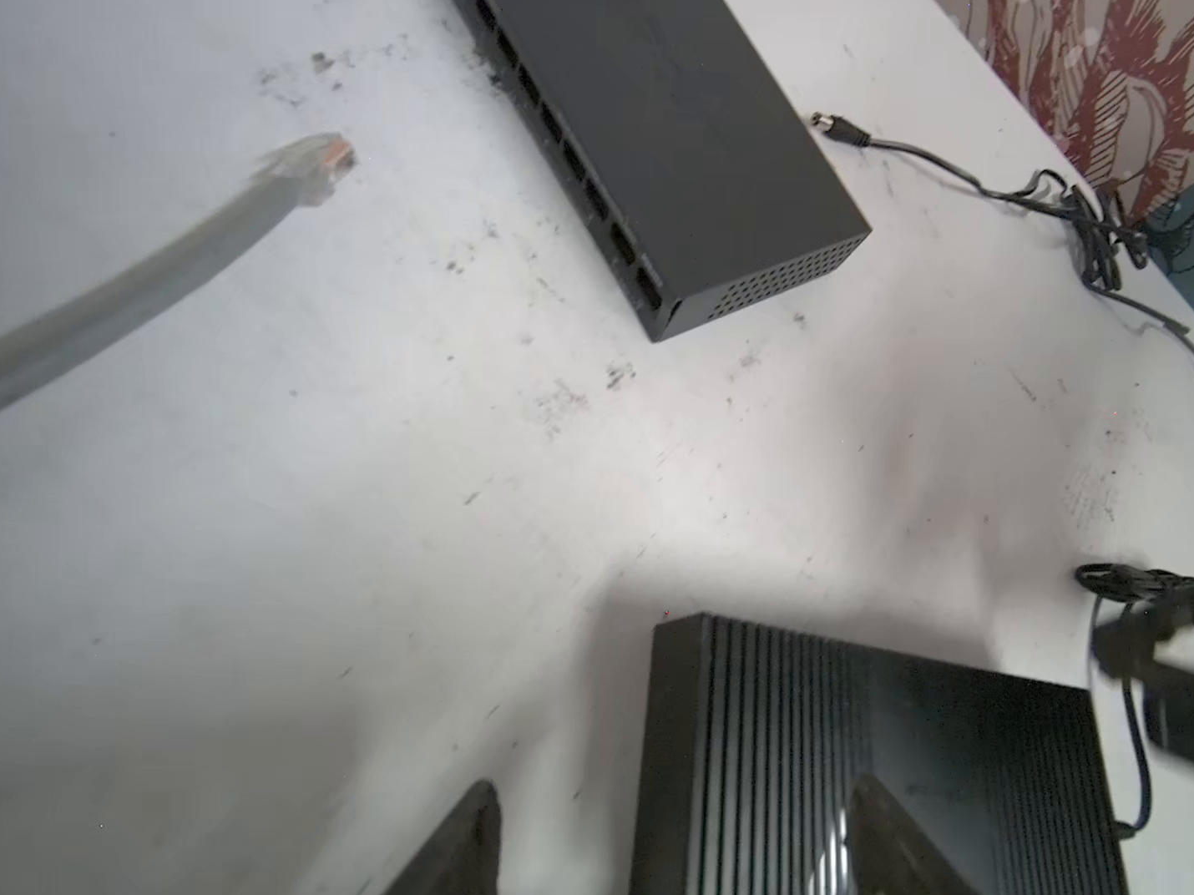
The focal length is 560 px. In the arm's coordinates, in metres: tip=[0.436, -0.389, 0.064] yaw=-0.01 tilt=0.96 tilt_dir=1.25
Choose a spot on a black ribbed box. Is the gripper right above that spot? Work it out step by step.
Black ribbed box: pixel (717, 211)
Going straight down, the gripper lands at: (586, 792)
Offset right in the image ≈ 0.026 m
Offset up in the image ≈ 0.158 m
Image right, in the arm's axes = (cos(yaw), sin(yaw)) = (cos(-0.01), sin(-0.01)) = (1.000, -0.010)
Image up, in the arm's axes = (-sin(yaw), cos(yaw)) = (0.010, 1.000)
Move = offset right * image right + offset up * image up = 0.026 * (1.000, -0.010) + 0.158 * (0.010, 1.000) = (0.028, 0.158) m
Target = tip + move = (0.436, -0.389) + (0.028, 0.158) = (0.464, -0.231) m
Length of the move = sqrt(0.028^2 + 0.158^2) = 0.160 m
Lined up (within 0.02 m)? 0.160 >= 0.02, so no
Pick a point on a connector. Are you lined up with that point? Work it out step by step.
Connector: pixel (840, 124)
Going straight down, the gripper lands at: (586, 792)
Offset right in the image ≈ 0.104 m
Offset up in the image ≈ 0.261 m
Image right, in the arm's axes = (cos(yaw), sin(yaw)) = (cos(-0.01), sin(-0.01)) = (1.000, -0.010)
Image up, in the arm's axes = (-sin(yaw), cos(yaw)) = (0.010, 1.000)
Move = offset right * image right + offset up * image up = 0.104 * (1.000, -0.010) + 0.261 * (0.010, 1.000) = (0.107, 0.260) m
Target = tip + move = (0.436, -0.389) + (0.107, 0.260) = (0.543, -0.129) m
Length of the move = sqrt(0.107^2 + 0.260^2) = 0.281 m
Lined up (within 0.02 m)? 0.281 >= 0.02, so no
